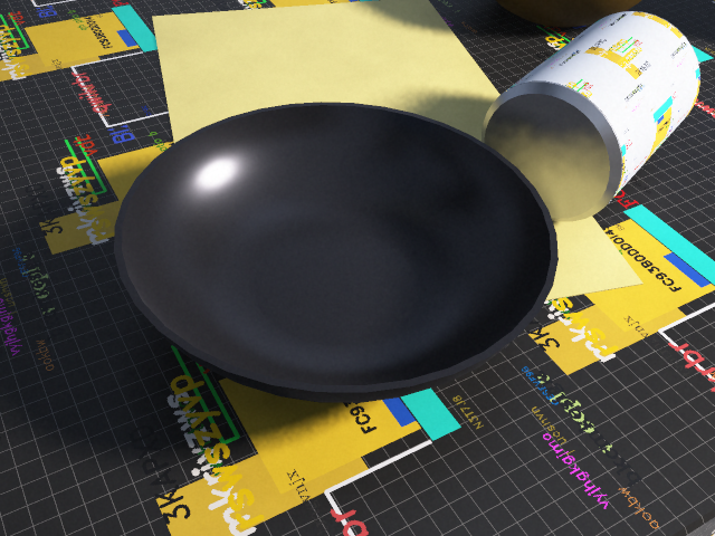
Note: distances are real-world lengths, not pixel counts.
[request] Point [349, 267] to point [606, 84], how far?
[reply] 146 mm
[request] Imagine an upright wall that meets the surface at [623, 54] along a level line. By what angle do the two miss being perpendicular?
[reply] 10 degrees
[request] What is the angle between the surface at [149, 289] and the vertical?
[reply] 33 degrees
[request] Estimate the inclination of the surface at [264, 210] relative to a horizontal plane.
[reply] 27 degrees
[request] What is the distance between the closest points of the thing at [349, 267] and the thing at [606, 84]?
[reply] 15 mm
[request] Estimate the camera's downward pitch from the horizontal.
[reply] 43 degrees
